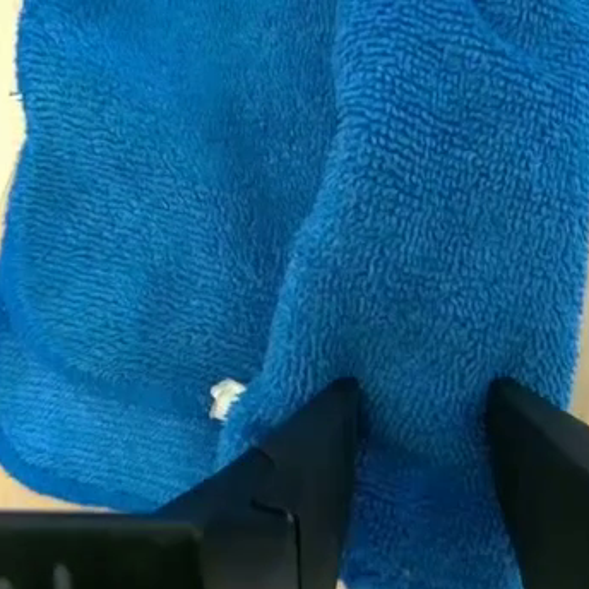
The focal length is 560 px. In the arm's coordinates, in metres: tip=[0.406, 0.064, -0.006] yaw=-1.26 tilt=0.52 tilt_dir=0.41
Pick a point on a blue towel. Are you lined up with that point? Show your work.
Blue towel: pixel (387, 223)
Where the gripper would land: (424, 410)
Error right in the picture: about -0.006 m
Error up in the picture: about 0.033 m
Picture right, in the arm's axes = (cos(yaw), sin(yaw)) = (cos(-1.26), sin(-1.26)) = (0.306, -0.952)
Picture up, in the arm's axes = (-sin(yaw), cos(yaw)) = (0.952, 0.306)
Move = error right * picture right + error up * picture up = -0.006 * (0.306, -0.952) + 0.033 * (0.952, 0.306) = (0.030, 0.016) m
Target = tip + move = (0.406, 0.064) + (0.030, 0.016) = (0.436, 0.080) m
Distance to move = sqrt(0.030^2 + 0.016^2) = 0.034 m
Lined up (within 0.02 m)? 0.034 >= 0.02, so no
